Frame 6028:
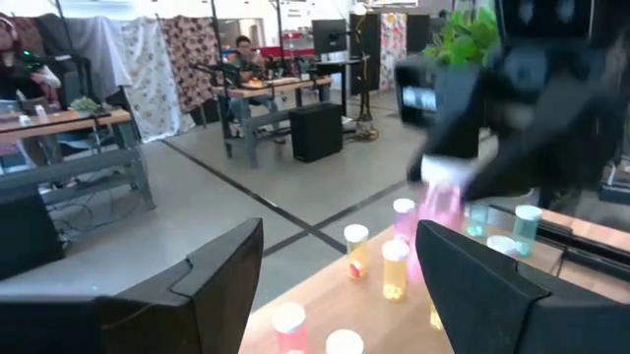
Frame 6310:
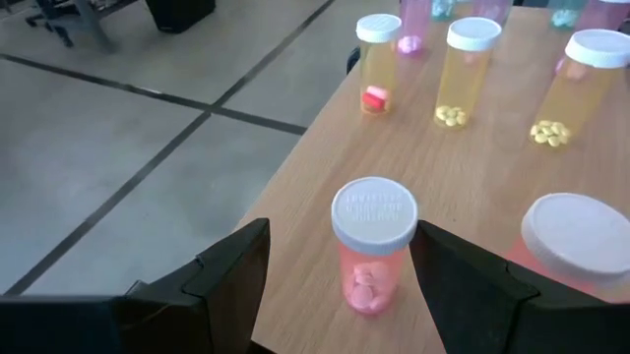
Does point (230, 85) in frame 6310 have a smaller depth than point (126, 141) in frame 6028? yes
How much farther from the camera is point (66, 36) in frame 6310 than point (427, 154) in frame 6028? 275 cm
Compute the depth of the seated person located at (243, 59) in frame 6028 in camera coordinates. 384 cm
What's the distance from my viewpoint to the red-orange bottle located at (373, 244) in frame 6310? 9 cm
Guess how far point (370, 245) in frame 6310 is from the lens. 9 cm
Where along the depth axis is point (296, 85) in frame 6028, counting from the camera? 368 cm
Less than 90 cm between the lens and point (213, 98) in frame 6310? no
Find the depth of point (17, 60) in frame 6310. 284 cm
